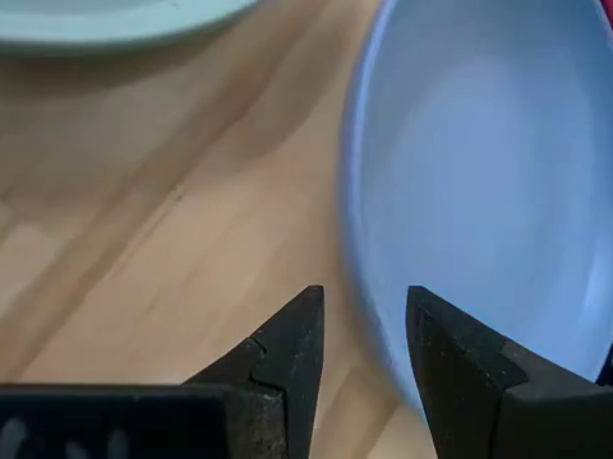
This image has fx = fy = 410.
Measure how far the surface at (x=485, y=216) and the surface at (x=520, y=112) are from each other. [inches]
2.1 inches
Tell me how far into the scene the surface at (x=30, y=170) sits, measured from the camera. [inches]
3.7 inches
Need depth of the surface at (x=520, y=112) from the camera. [inches]
7.2 inches
Depth to the surface at (x=247, y=171), please. [inches]
4.9 inches
I want to know how far the surface at (x=247, y=171) is from the surface at (x=524, y=417). [inches]
3.8 inches
Could you work out the distance between the surface at (x=303, y=369) and the surface at (x=605, y=247) in inches?
7.8 inches
What's the distance from my viewpoint to the surface at (x=485, y=216) in inches?
6.8 inches
